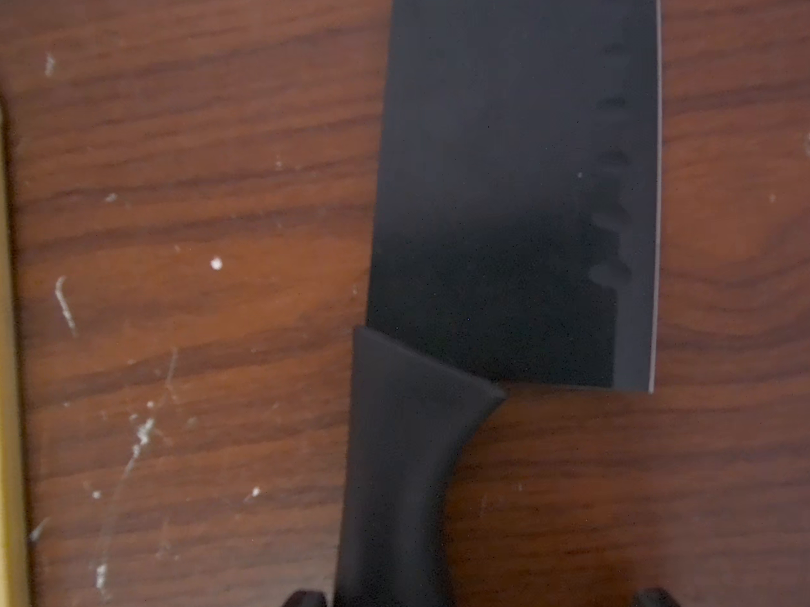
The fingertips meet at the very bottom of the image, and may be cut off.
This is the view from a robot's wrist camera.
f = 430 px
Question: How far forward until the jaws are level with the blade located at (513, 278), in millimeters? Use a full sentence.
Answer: In the gripper's forward direction, the gap from the tips to the blade located at (513, 278) measures 40 mm.

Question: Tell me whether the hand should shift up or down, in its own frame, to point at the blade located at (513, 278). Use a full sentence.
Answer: In gripper coordinates, pointing straight at the blade located at (513, 278) requires the gripper to move up.

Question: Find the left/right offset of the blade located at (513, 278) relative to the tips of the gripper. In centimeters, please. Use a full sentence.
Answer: The left/right displacement of the blade located at (513, 278) relative to the tool tip is 1.2 cm right.

